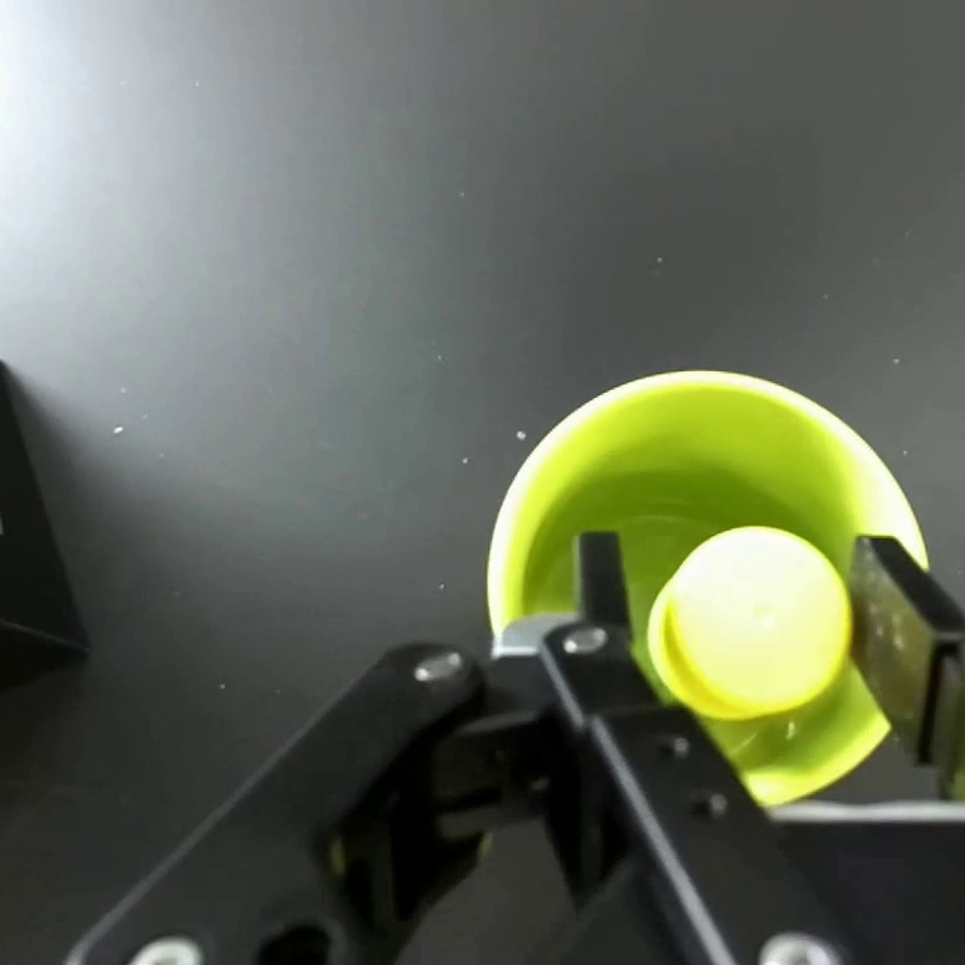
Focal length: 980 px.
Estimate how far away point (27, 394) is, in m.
0.295
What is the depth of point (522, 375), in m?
0.301
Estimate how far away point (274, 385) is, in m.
0.298
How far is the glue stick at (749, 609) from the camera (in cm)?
15.7
